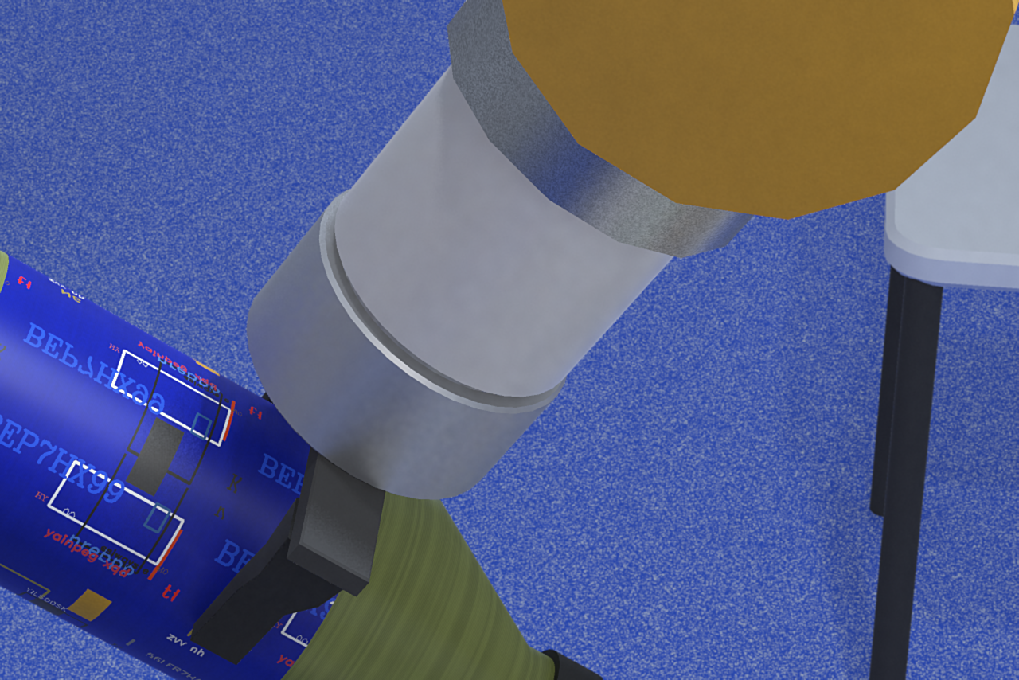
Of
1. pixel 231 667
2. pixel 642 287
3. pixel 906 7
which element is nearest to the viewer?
pixel 906 7

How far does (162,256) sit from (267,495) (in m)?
2.605

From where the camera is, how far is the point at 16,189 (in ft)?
11.321

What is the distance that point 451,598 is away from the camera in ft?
2.490

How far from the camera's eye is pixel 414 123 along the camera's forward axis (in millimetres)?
691

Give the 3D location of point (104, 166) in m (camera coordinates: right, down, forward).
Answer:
(-0.422, -0.182, 3.502)

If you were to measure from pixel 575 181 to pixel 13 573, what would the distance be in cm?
16.9

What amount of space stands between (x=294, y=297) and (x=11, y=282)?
0.068 m

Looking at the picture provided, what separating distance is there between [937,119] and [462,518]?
7.591 feet

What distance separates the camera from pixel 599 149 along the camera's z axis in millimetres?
631

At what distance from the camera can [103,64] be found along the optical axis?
146.67 inches

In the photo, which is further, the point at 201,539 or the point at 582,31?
the point at 201,539

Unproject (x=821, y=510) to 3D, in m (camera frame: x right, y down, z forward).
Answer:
(0.273, 0.149, 2.937)

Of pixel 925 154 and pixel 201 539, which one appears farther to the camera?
pixel 201 539

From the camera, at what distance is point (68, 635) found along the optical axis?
2743mm

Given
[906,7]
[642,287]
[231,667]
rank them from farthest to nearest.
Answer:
[231,667], [642,287], [906,7]

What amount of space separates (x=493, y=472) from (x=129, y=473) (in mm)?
2255

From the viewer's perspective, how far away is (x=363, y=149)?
355.1 centimetres

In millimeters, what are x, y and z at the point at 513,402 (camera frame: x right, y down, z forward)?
(1, 13, 708)

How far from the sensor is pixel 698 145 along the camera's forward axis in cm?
62.6

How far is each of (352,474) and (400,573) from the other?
0.152 ft

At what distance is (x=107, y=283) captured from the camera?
3275mm
